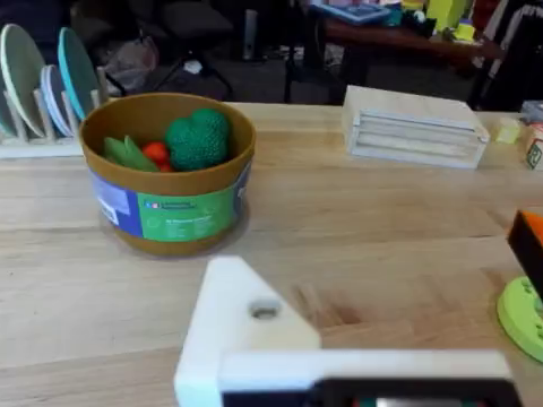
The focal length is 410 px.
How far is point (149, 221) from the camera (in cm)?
32.6
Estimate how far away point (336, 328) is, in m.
0.335
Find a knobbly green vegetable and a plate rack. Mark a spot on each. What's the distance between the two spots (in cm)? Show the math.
Knobbly green vegetable: pixel (197, 135), depth ≈ 35.9 cm
Plate rack: pixel (32, 148), depth ≈ 43.9 cm
Offset in the image plane ≈ 20.0 cm
Depth offset = 43.9 - 35.9 = 8.0 cm
Straight-line distance = √(offset in the image plane² + depth offset²) = √(20.0² + 8.0²) = 21.5 cm
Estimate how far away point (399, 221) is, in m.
0.458
